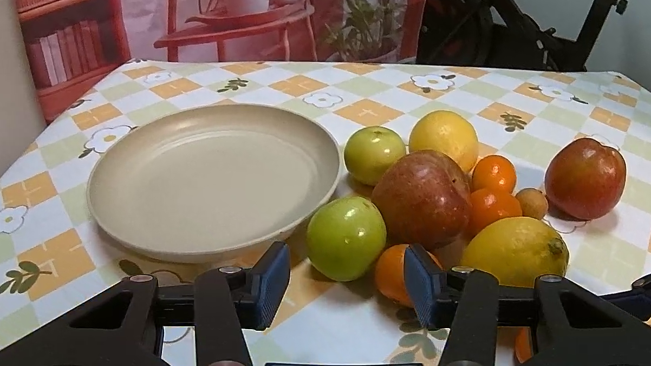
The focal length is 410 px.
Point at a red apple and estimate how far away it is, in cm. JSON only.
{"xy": [586, 175], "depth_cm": 25.9}
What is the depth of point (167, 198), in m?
0.283
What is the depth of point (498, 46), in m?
1.365
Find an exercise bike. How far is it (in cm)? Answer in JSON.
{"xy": [460, 33], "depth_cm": 141.9}
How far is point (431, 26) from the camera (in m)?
1.482
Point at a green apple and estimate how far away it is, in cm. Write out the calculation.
Pixel: (345, 236)
Endpoints: (318, 270), (372, 203)
Size in the image = √((372 − 318)² + (270 − 203)²) = 86 px
Real size ≈ 4.9 cm
Depth = focal length × real size / size in the image = 410 × 4.9 / 86 = 23.4 cm
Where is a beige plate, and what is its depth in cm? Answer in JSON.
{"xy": [213, 182], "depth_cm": 30.6}
